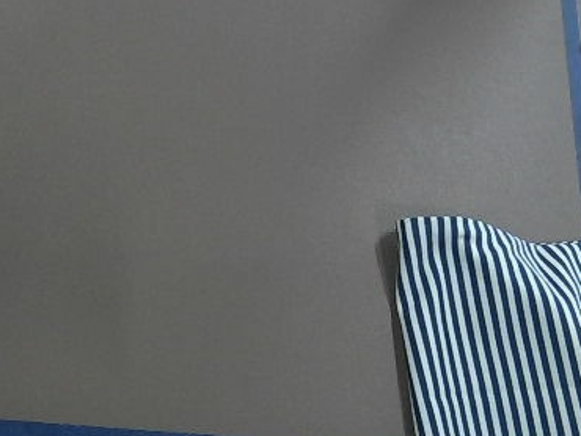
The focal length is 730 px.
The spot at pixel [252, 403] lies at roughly 327 millimeters from the camera.
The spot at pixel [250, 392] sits 329 millimeters from the camera.
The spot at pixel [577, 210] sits 399 millimeters from the camera.
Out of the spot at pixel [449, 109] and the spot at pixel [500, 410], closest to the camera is the spot at pixel [500, 410].
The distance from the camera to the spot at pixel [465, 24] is 427 millimeters.
